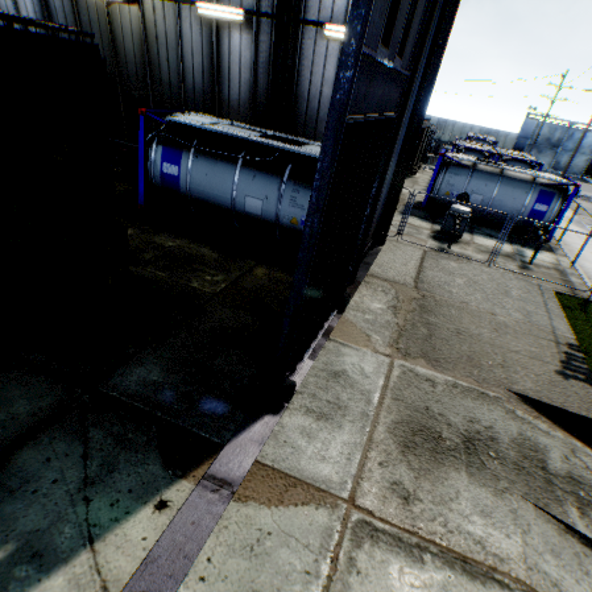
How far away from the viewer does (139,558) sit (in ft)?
14.0

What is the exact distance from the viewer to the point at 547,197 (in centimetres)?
2327

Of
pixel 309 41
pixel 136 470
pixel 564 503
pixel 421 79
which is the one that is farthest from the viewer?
pixel 309 41

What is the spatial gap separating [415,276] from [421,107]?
16.6 ft

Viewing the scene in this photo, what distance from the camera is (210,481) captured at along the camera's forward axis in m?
5.31

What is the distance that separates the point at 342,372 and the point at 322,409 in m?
1.28

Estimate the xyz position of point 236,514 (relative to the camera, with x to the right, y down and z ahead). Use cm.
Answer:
(-75, 277, 501)

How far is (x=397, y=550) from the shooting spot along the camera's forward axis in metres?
5.06

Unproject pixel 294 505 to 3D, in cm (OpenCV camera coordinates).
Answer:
(-2, 279, 532)

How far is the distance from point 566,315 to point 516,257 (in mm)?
5729

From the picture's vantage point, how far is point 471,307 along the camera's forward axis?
41.1 ft

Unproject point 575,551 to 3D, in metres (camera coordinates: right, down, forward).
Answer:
(4.02, 3.71, 5.98)

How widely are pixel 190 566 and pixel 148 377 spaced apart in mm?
3402

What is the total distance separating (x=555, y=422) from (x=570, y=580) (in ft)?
12.6

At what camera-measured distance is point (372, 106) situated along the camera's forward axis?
21.8 ft

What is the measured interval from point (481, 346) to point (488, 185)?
16.1 metres

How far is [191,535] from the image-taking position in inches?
181

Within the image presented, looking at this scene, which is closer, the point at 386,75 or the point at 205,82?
the point at 386,75

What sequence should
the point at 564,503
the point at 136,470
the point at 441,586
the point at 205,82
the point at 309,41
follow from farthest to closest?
the point at 205,82 > the point at 309,41 > the point at 564,503 > the point at 136,470 > the point at 441,586

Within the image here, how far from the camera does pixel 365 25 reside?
15.5 ft

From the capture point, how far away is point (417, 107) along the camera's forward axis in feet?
45.1

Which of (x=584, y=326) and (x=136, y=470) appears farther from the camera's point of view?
(x=584, y=326)

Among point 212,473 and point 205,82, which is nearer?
point 212,473
